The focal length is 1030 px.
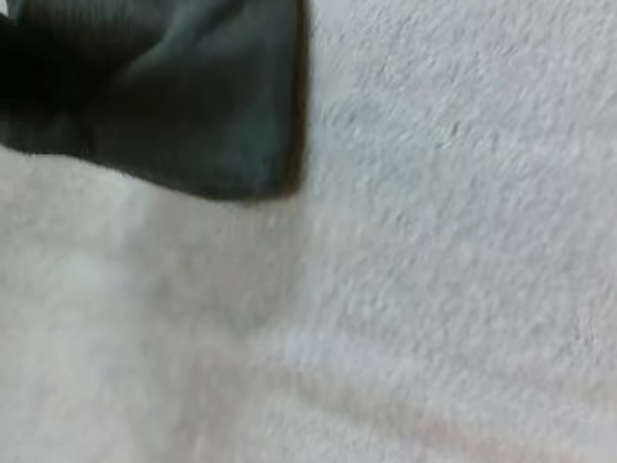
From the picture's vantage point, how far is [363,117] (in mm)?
485

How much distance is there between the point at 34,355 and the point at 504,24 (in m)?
0.318

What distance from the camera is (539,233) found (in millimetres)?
412

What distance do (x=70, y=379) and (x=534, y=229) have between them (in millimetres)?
276

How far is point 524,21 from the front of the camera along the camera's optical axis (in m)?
0.446

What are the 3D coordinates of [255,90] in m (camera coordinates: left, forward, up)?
(0.026, 0.495, 0.067)

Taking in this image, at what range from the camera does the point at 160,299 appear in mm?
536

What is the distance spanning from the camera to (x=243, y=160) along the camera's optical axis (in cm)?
49.2

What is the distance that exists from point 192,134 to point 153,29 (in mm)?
56

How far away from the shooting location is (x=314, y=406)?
0.456 m

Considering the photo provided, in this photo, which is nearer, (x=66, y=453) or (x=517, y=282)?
(x=517, y=282)

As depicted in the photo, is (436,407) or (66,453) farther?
(66,453)

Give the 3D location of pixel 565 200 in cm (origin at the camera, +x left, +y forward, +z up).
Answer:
(-10.0, 40.9, 1.2)

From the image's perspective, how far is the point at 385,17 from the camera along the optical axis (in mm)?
495

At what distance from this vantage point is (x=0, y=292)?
62.2 cm

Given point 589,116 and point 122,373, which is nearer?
point 589,116

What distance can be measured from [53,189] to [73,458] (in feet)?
0.555

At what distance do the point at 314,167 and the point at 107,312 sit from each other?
5.87 inches

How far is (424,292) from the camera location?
1.435 ft

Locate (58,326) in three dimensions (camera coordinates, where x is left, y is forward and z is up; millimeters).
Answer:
(142, 579, -54)

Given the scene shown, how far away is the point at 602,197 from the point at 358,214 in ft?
0.371
